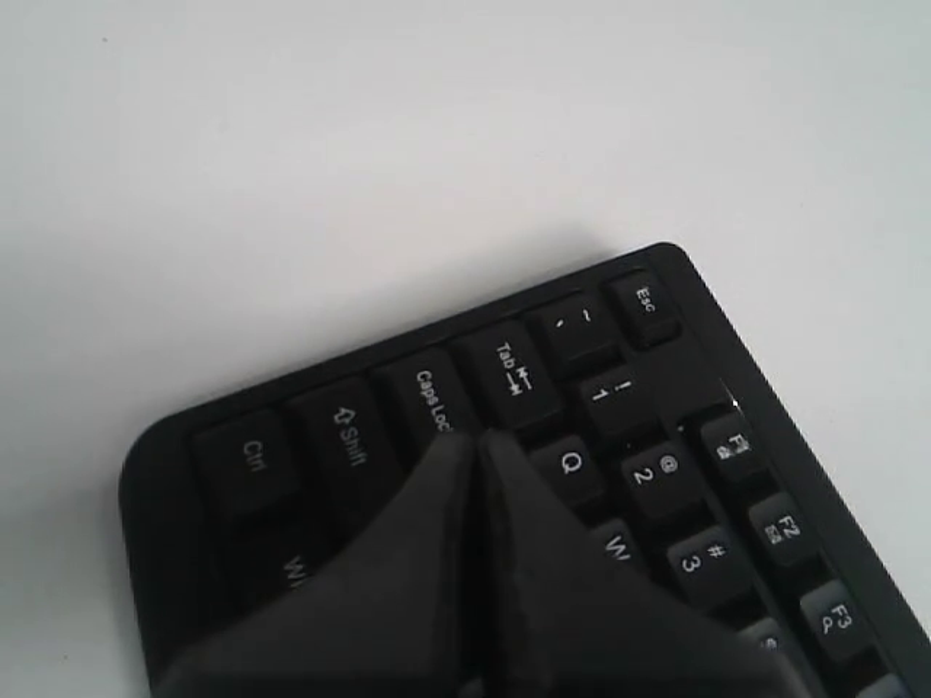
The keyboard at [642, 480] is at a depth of 151 mm.
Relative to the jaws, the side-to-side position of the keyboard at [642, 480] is 36 mm right.
